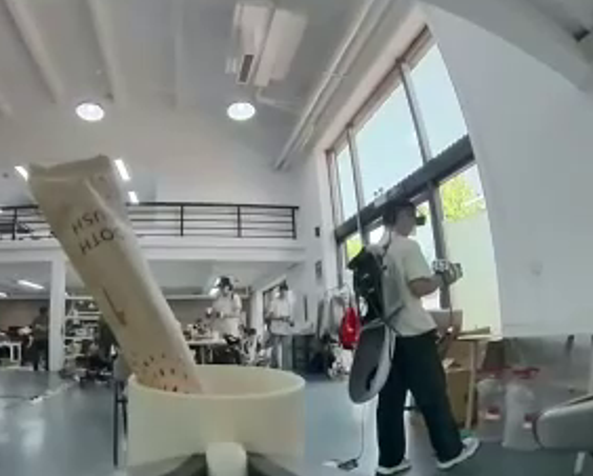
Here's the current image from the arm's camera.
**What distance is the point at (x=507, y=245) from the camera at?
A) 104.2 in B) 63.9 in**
A

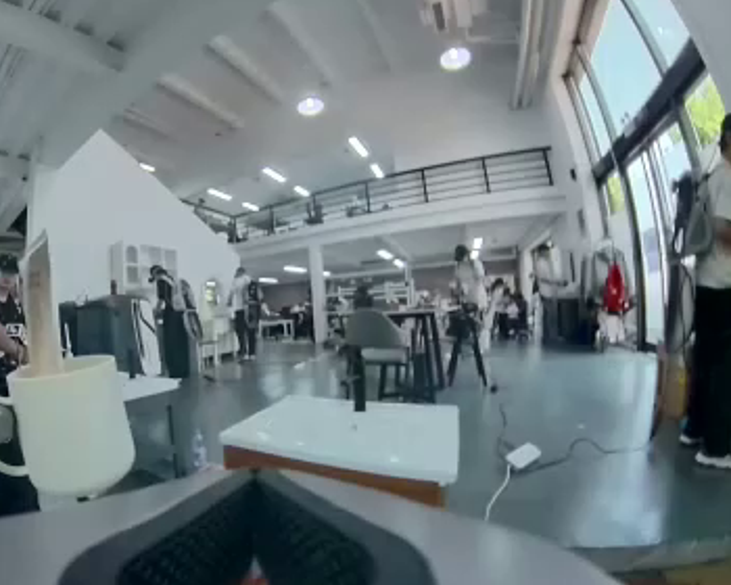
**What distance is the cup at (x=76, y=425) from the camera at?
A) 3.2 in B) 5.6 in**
B

